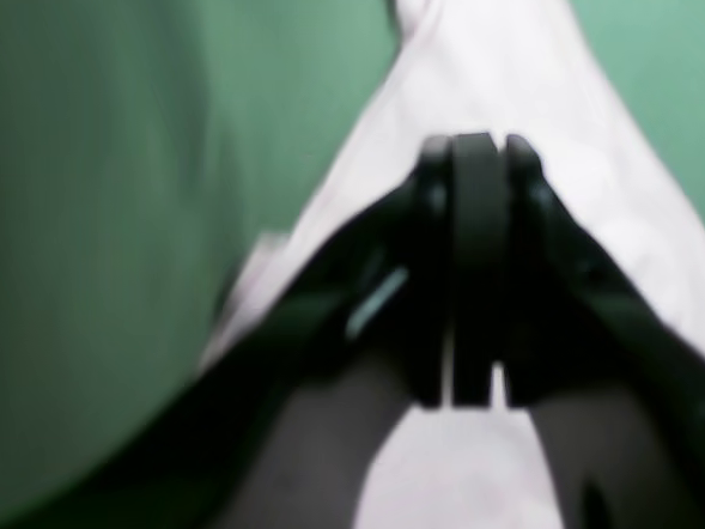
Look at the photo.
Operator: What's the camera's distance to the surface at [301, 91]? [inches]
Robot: ~13 in
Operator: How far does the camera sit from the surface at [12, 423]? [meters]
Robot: ~0.27 m
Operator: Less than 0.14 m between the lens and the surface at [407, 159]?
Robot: no
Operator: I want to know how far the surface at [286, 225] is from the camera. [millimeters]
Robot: ~323 mm
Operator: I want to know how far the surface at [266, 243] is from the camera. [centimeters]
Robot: ~32 cm
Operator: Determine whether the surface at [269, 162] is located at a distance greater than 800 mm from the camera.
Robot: no
